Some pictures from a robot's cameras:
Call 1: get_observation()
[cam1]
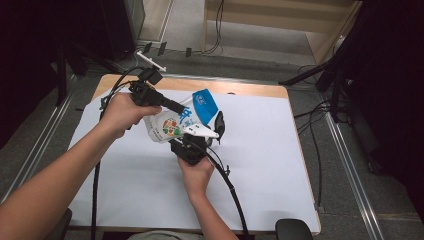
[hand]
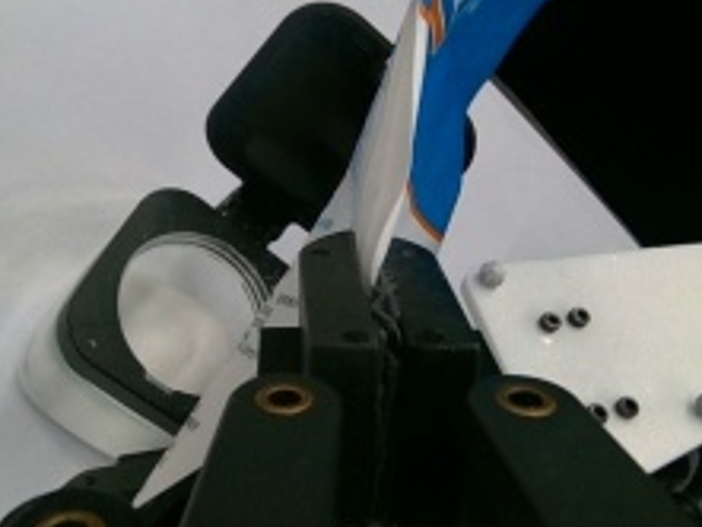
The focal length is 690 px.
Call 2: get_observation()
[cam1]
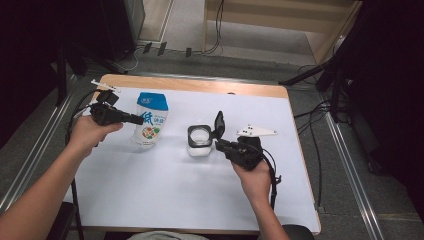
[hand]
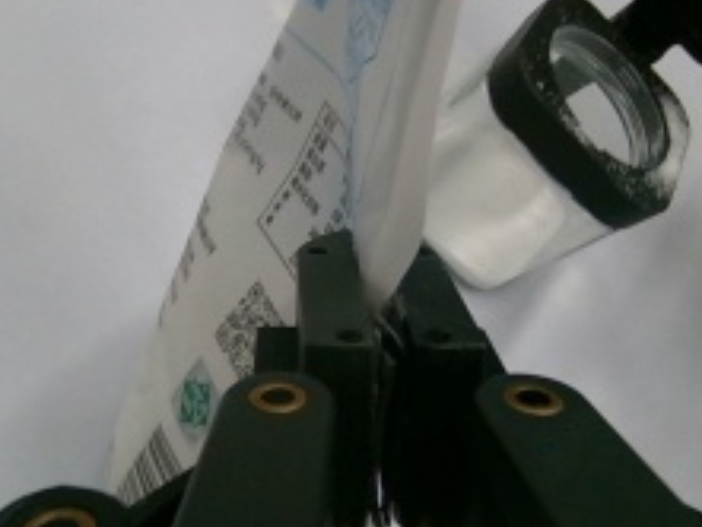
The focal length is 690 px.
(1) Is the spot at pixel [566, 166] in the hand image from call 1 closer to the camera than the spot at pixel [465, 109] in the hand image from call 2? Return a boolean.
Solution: false
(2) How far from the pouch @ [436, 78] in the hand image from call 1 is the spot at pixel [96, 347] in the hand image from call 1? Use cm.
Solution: 13.3
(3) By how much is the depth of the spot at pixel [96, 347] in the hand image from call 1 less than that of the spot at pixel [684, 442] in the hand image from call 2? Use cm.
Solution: 12.5
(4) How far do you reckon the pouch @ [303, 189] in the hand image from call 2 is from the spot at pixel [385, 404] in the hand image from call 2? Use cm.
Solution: 5.2
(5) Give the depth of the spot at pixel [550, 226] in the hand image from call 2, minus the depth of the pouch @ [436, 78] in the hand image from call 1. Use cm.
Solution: 12.6
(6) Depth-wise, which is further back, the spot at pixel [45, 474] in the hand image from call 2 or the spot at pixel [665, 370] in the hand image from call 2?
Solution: spot at pixel [665, 370] in the hand image from call 2
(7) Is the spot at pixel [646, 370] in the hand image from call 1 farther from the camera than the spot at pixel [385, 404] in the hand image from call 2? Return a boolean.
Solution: true
